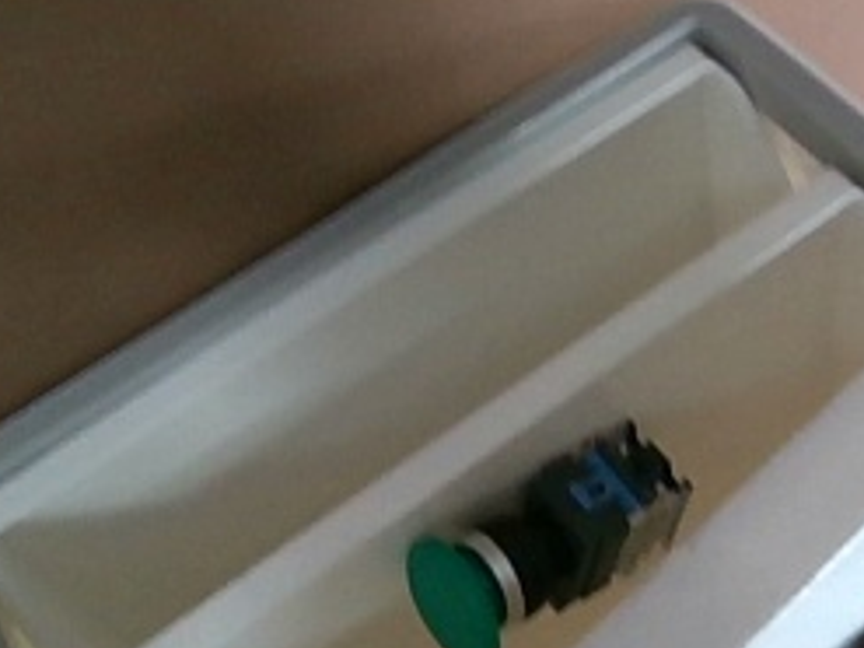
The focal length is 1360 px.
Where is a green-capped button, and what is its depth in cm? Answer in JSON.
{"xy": [533, 551], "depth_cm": 37.4}
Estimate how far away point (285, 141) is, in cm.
36.8
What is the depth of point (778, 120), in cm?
40.5
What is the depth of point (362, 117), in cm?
38.0
